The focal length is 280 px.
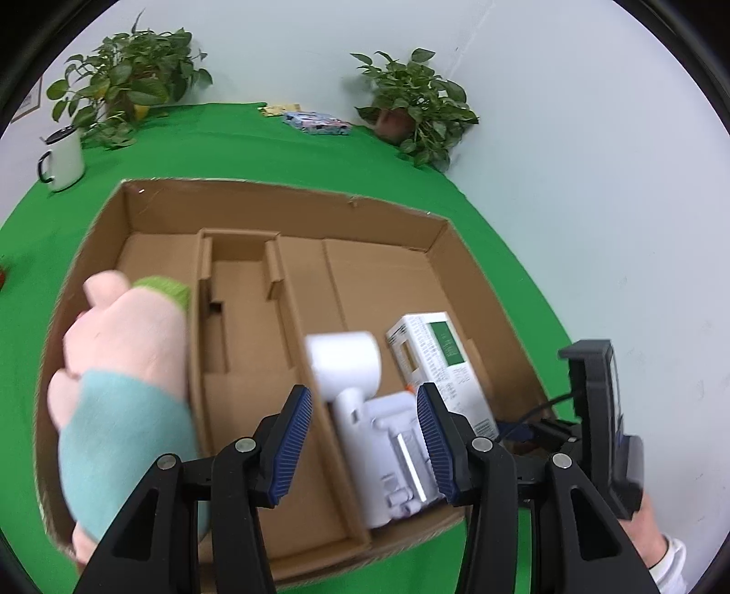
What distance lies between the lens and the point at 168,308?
17.0 centimetres

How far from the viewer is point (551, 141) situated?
1.841ft

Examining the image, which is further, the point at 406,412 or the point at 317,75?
the point at 317,75

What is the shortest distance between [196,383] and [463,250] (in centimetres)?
36.4

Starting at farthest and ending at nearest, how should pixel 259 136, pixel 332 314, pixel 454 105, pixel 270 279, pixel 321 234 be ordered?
pixel 454 105 > pixel 259 136 > pixel 321 234 > pixel 332 314 > pixel 270 279

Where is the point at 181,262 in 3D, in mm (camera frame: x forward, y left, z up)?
(262, 208, 54)

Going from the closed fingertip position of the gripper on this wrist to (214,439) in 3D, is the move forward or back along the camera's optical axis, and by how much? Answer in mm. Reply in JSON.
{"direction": "forward", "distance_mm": 28}

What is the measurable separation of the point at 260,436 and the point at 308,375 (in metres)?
0.12

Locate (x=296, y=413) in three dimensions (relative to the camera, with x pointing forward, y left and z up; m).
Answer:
(0.095, 0.026, -0.037)

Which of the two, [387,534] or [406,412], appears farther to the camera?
[406,412]

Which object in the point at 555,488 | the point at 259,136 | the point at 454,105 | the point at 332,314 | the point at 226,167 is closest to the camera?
the point at 555,488

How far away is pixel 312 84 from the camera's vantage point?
80.1 cm

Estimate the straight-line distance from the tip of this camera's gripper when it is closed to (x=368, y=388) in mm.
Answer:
111

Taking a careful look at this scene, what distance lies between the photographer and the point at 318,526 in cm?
15.3

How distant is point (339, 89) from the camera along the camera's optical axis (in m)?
0.85

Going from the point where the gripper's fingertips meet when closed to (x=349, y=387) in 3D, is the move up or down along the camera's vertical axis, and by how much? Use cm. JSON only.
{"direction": "down", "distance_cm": 2.9}

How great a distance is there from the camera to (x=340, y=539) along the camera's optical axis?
152 mm

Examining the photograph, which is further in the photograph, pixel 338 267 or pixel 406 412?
pixel 338 267

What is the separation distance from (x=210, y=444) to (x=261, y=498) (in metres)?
0.12

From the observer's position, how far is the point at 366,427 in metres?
0.22

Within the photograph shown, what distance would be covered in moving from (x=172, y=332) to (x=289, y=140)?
2.163 feet

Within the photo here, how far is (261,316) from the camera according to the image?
25.4cm

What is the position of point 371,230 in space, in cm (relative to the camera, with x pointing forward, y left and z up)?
(39.1, -0.7, 11.4)

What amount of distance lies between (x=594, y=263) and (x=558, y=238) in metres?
0.13

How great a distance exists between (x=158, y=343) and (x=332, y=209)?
0.874ft

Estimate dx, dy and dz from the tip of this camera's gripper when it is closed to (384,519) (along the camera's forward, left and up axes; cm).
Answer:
(4.2, -1.4, -12.5)

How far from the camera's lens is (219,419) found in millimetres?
170
